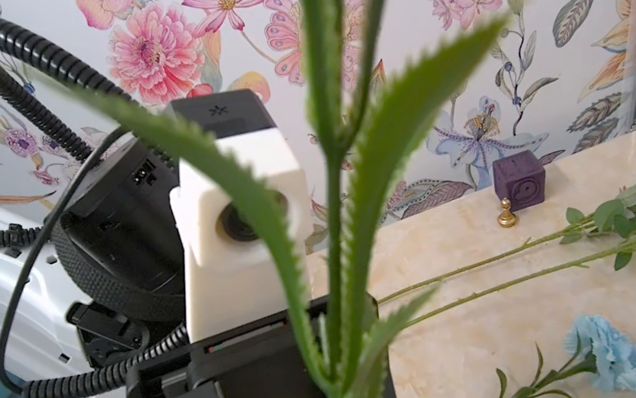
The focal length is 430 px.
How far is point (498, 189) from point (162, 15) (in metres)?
0.503

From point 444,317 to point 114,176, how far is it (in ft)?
1.454

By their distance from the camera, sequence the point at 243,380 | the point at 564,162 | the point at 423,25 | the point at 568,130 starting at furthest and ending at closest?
the point at 568,130 > the point at 564,162 > the point at 423,25 > the point at 243,380

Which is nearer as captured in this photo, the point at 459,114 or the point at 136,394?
the point at 136,394

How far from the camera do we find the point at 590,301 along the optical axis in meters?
0.475

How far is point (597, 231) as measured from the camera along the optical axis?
529 mm

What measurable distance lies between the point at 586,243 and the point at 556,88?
27.1 cm

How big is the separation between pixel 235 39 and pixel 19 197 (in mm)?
386

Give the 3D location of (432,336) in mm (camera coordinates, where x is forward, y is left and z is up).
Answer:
(517, -144, -162)

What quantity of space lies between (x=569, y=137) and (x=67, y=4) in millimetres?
765

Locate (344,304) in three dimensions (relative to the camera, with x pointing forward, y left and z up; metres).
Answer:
(0.086, -0.006, -0.020)

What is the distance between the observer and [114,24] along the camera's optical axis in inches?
22.29

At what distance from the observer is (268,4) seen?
22.85 inches

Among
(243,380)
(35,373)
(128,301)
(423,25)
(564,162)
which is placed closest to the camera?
(243,380)

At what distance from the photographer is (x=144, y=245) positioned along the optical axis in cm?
20.5

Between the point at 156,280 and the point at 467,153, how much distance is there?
0.635 meters

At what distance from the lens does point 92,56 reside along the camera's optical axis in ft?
1.903

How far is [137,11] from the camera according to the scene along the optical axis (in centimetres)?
56.2

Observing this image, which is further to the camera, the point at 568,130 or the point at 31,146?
the point at 568,130

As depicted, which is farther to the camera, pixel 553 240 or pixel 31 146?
pixel 31 146

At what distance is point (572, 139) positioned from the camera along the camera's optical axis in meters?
0.748

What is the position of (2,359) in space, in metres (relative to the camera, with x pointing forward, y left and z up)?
(0.270, 0.195, -0.095)

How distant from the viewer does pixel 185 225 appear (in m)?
0.122
